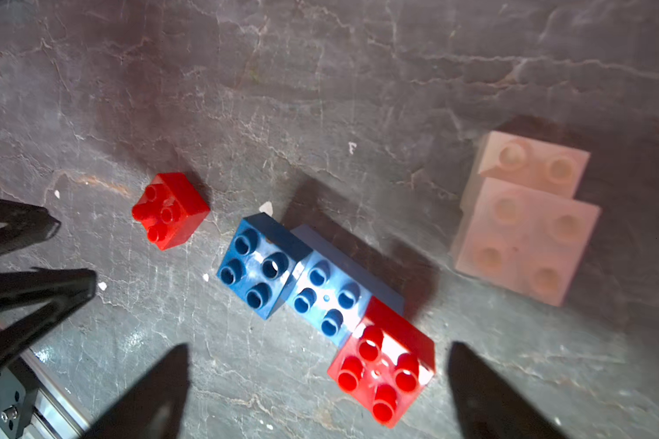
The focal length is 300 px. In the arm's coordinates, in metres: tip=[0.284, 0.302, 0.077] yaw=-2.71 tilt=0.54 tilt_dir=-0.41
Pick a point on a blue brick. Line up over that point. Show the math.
Blue brick: at (332, 293)
Spot straight below the gripper: (351, 309)
Gap right in the picture ~ -0.010 m
Gap up in the picture ~ 0.005 m
Picture right, in the arm's axes = (cos(yaw), sin(yaw)) = (cos(-2.71), sin(-2.71)) = (-0.908, -0.418)
Picture up, in the arm's axes = (-sin(yaw), cos(yaw)) = (0.418, -0.908)
Move = gap right * picture right + gap up * picture up = -0.010 * (-0.908, -0.418) + 0.005 * (0.418, -0.908) = (0.011, 0.000) m
Target = tip + move = (0.284, 0.302) + (0.011, 0.000) = (0.295, 0.302) m
Distance to move = sqrt(0.011**2 + 0.000**2) = 0.011 m
Lined up before moving (within 0.02 m)? 0.011 < 0.02, so yes
